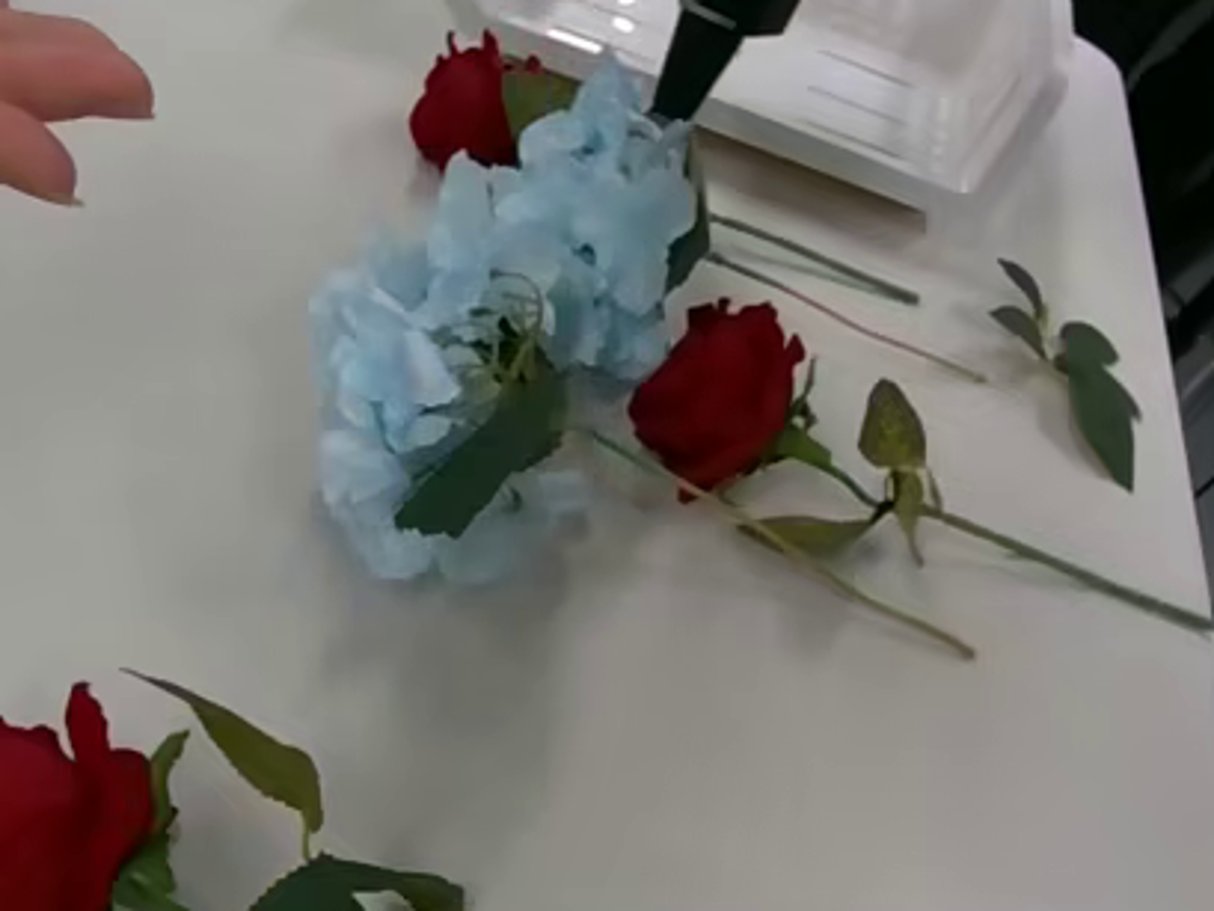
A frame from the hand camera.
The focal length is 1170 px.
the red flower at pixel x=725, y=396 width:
6.1 centimetres
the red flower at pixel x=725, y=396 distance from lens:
50.2 centimetres
